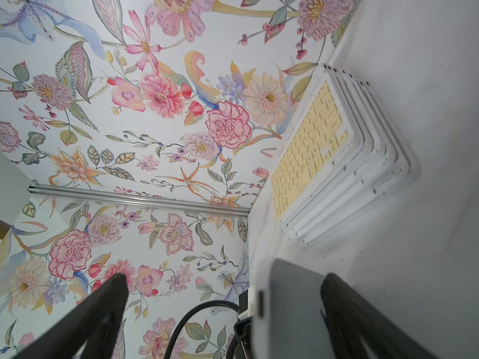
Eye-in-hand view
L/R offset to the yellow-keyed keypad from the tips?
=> That's 13.0 centimeters right.
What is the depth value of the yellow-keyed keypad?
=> Approximately 28.6 centimeters.
